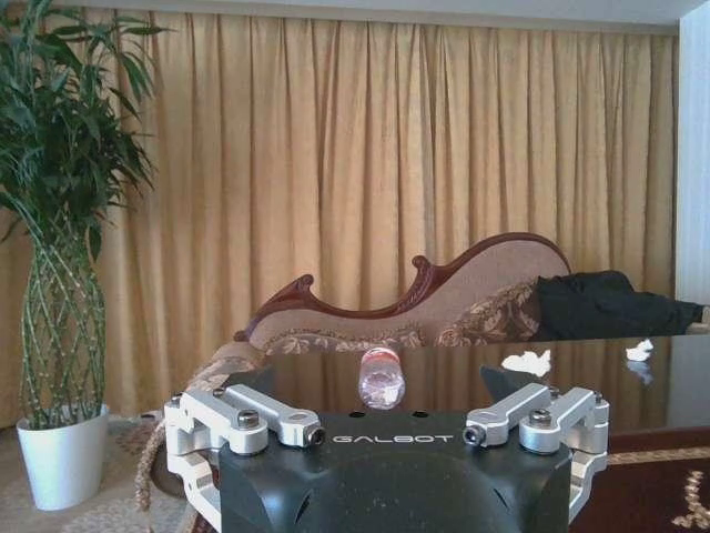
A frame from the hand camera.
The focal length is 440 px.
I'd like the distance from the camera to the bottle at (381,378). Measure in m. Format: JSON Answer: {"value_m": 0.62}
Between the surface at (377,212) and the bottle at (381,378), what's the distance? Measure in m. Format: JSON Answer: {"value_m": 2.09}
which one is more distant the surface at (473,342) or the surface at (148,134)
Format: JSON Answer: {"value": "surface at (148,134)"}
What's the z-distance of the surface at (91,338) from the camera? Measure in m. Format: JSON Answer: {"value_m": 1.90}
